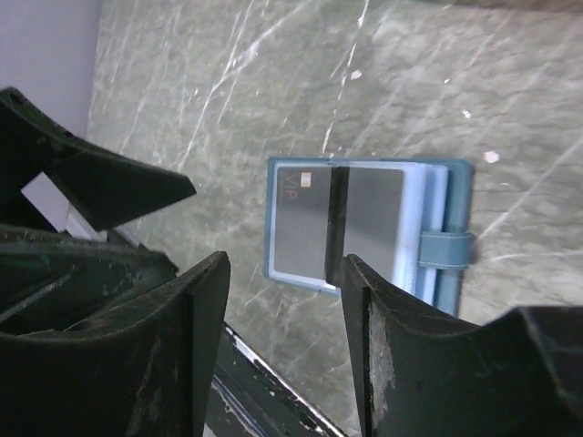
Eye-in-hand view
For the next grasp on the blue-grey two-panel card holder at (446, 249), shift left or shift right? right
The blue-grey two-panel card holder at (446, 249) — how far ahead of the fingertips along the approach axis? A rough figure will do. 3cm
